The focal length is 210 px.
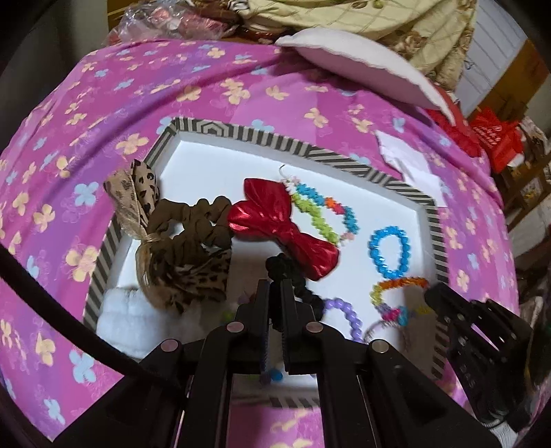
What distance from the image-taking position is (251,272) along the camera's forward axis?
17.5cm

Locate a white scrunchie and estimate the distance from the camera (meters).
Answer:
(127, 316), 0.105 meters

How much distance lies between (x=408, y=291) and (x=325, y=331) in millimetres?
185

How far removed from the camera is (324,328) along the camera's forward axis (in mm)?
76

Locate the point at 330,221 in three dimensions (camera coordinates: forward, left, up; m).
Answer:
(0.211, -0.055, 0.011)

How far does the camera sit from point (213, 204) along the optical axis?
171mm

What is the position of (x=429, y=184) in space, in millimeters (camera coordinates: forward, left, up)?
(280, -256, 79)

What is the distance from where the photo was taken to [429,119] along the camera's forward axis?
0.415 m

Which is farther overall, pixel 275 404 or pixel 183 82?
pixel 183 82

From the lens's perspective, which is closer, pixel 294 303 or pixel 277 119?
pixel 294 303

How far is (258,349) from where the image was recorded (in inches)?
2.79

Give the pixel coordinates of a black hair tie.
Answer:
[293, 272]

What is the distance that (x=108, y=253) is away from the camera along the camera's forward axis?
0.127m

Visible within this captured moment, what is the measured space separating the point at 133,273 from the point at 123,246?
25 mm

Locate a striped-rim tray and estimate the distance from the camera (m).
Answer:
[261, 137], 0.200 m

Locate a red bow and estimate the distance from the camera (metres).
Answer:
[282, 224], 0.174 metres

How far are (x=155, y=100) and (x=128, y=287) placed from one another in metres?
0.240

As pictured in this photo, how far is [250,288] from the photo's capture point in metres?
0.169

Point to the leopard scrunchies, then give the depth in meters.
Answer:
(186, 269), 0.142 meters

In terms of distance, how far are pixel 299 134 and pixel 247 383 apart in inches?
11.05

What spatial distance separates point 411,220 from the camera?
24.2 centimetres

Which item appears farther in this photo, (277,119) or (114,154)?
(277,119)
